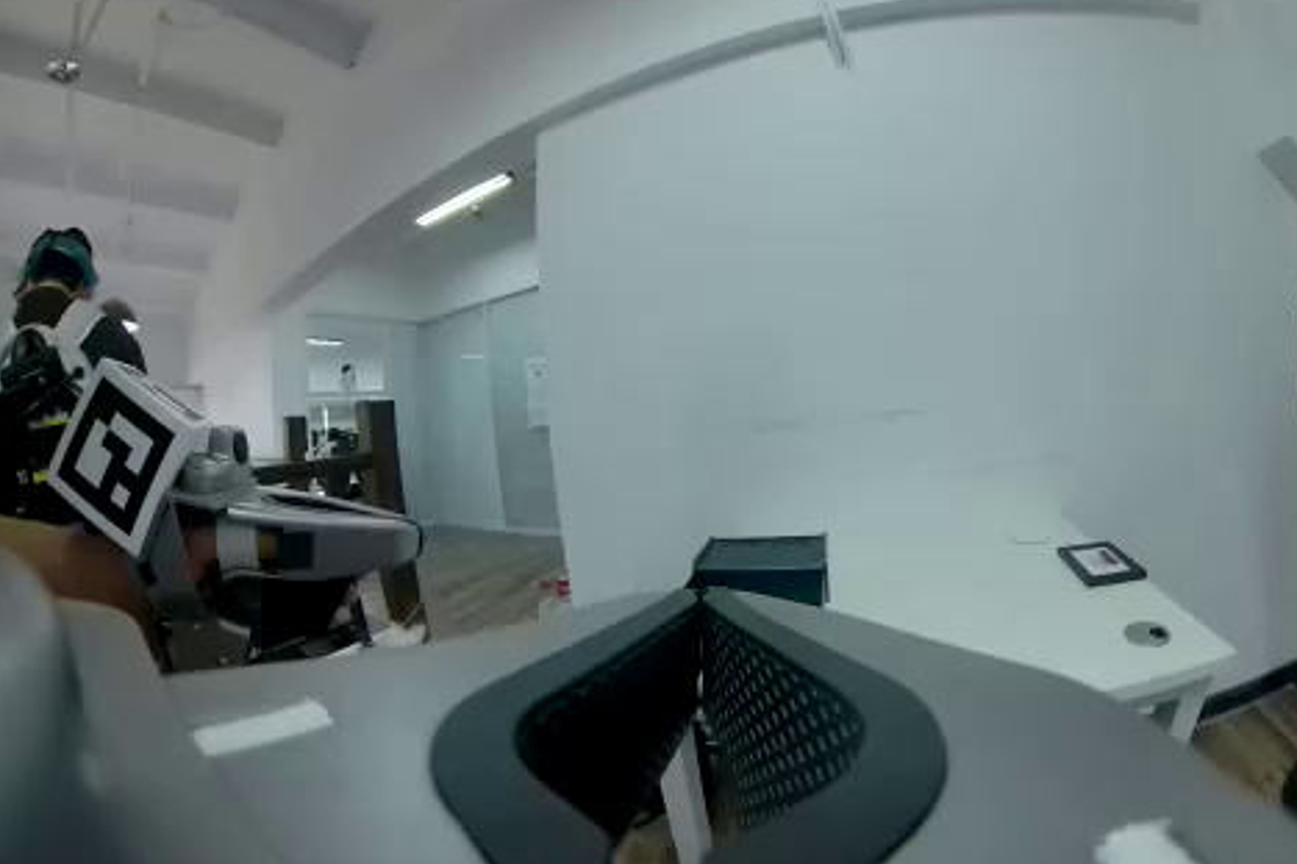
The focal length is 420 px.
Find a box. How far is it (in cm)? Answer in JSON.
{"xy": [762, 570], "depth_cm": 68.7}
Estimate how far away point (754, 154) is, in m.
1.003
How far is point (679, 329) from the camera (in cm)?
108.2
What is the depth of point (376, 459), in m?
1.637
